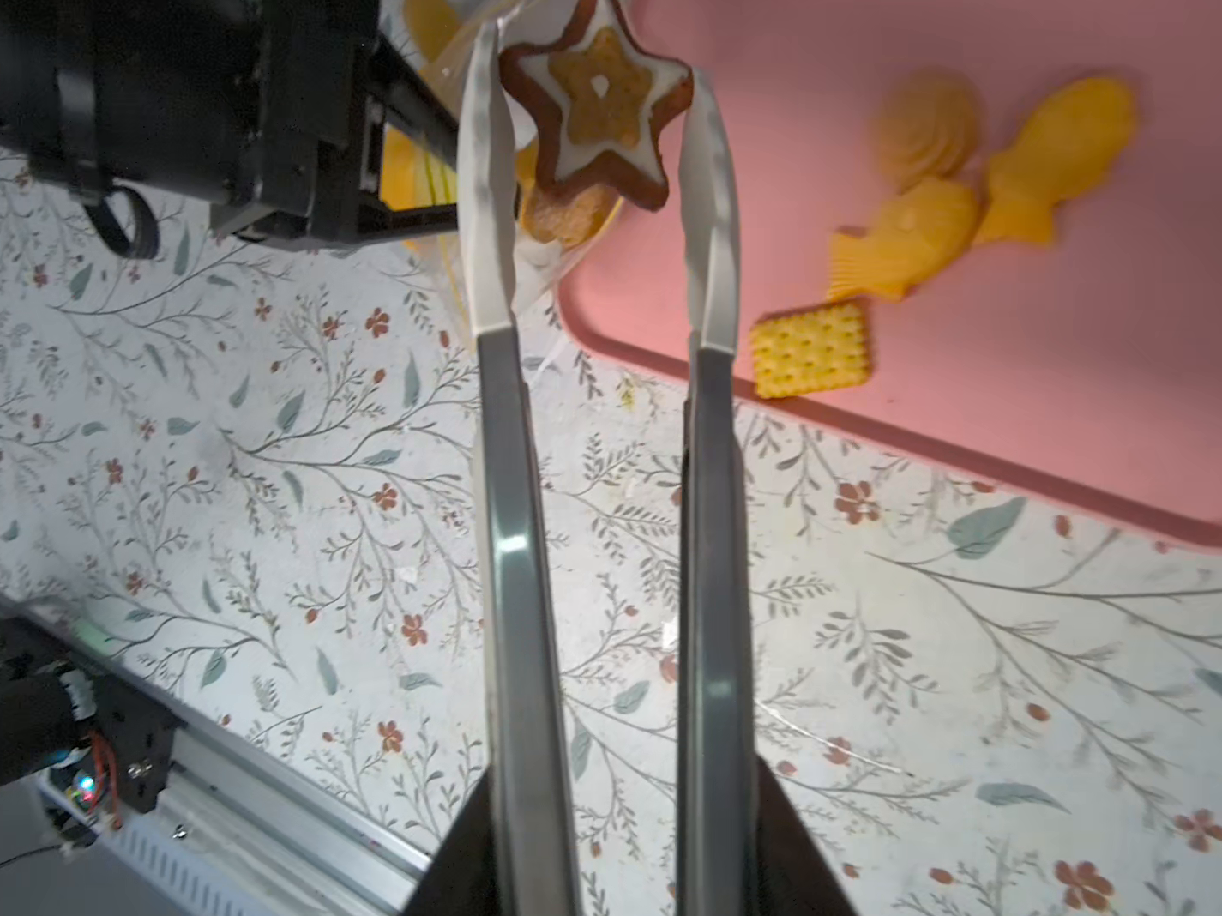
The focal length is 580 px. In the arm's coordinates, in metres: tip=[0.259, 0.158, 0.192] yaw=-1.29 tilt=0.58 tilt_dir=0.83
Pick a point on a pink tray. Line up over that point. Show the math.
Pink tray: at (1155, 370)
Going straight down, the gripper lands at: (768, 588)
Offset right in the image ≈ 0.143 m
Offset up in the image ≈ 0.086 m
Image right, in the arm's axes = (cos(yaw), sin(yaw)) = (cos(-1.29), sin(-1.29)) = (0.277, -0.961)
Image up, in the arm's axes = (-sin(yaw), cos(yaw)) = (0.961, 0.277)
Move = offset right × image right + offset up × image up = 0.143 × (0.277, -0.961) + 0.086 × (0.961, 0.277) = (0.122, -0.114) m
Goal = tip + move = (0.259, 0.158) + (0.122, -0.114) = (0.381, 0.044) m
Length of the move = √(0.122² + (-0.114)²) = 0.167 m
Already lined up (within 0.02 m)? 0.167 ≥ 0.02, so no
